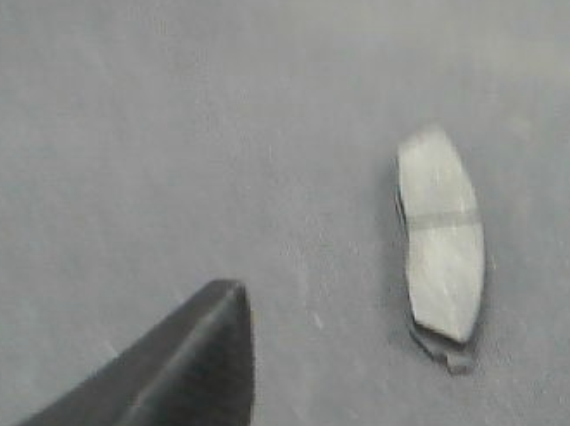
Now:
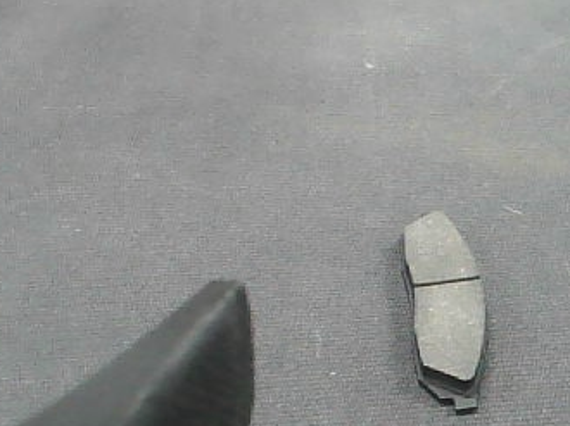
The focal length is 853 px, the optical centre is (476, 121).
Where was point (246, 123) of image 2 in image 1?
[222, 3]
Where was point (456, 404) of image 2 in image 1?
[450, 362]
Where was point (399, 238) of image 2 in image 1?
[393, 161]
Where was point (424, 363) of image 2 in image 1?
[416, 318]
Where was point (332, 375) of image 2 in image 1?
[318, 322]
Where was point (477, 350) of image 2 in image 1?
[475, 306]
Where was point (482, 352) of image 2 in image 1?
[480, 305]
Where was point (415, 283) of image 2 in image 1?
[409, 220]
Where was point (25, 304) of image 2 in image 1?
out of view
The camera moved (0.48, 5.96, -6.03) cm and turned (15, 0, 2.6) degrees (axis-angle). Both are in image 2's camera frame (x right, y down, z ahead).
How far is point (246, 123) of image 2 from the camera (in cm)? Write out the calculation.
Same point in image 1: (222, 3)
Lens distortion: small
With the camera's turn undone = (222, 3) rotated by (-15, 0, -2.6) degrees = (222, 239)
Shift in y = 239 - 123 = 116 px
Pixels from centre = 239 - 121 = 118 px
Depth = (focal length × move down - pixels from centre × move ahead) / shift = (853 × 5.96 - 118 × (-6.03)) / 116 = (5083.88 - (-711.54)) / 116 = 5795.42 / 116 = 50.0 cm
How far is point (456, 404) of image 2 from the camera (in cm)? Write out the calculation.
Same point in image 1: (450, 362)
Lens distortion: small
With the camera's turn undone = (450, 362) rotated by (-15, 0, -2.6) degrees = (465, 630)
Shift in y = 630 - 404 = 226 px
Pixels from centre = 630 - 121 = 509 px
Depth = (focal length × move down - pixels from centre × move ahead) / shift = (853 × 5.96 - 509 × (-6.03)) / 226 = (5083.88 - (-3069.27)) / 226 = 8153.15 / 226 = 36.1 cm
